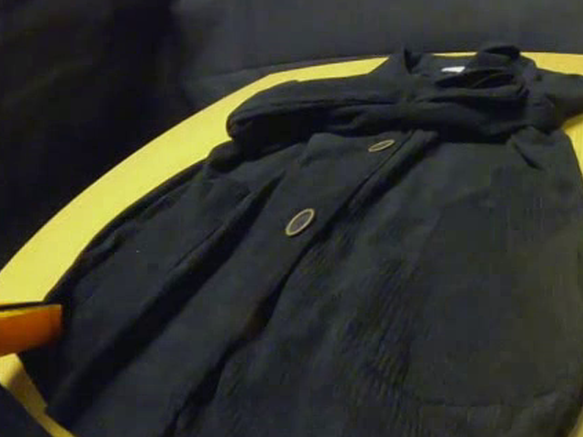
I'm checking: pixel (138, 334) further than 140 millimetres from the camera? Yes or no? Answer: yes
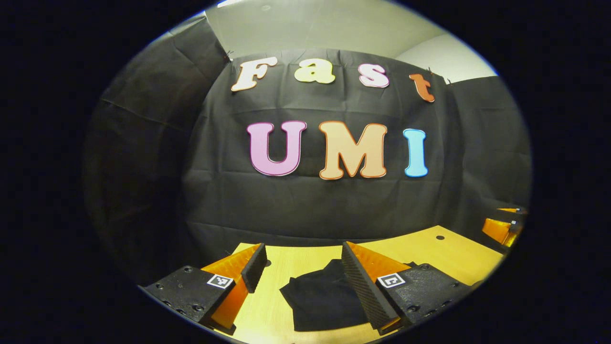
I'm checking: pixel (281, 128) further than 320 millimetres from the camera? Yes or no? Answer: yes
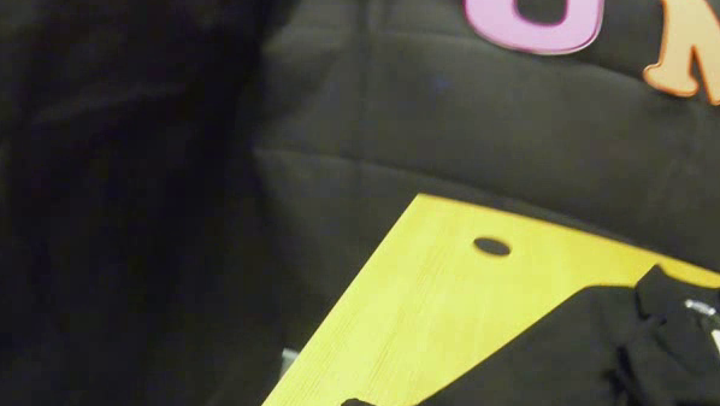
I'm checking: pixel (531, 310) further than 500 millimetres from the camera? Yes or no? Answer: no
